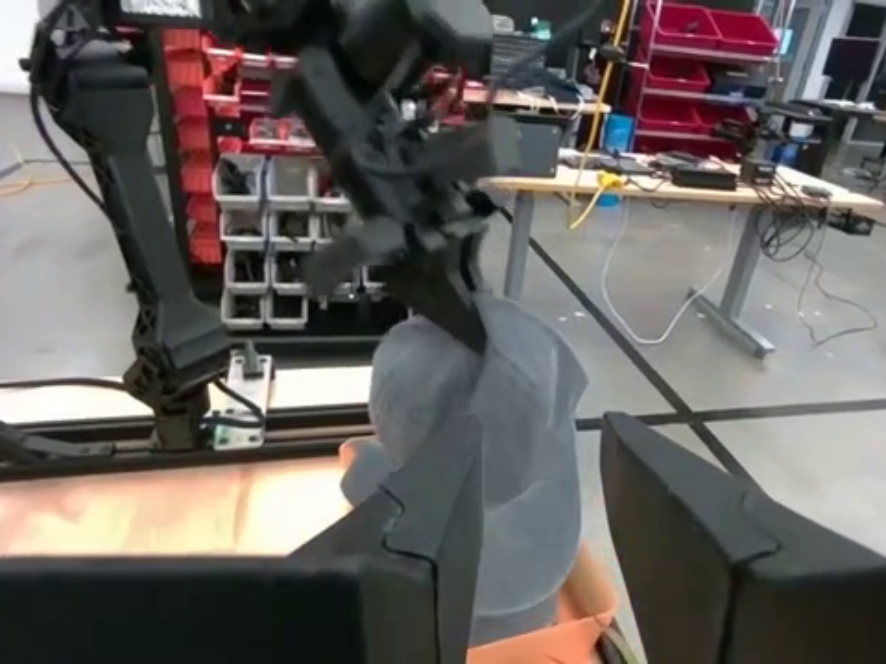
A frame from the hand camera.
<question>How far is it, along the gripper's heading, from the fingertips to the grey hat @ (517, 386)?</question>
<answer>24.7 cm</answer>
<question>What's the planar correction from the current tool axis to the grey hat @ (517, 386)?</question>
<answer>right by 1.2 cm, then down by 10.7 cm</answer>
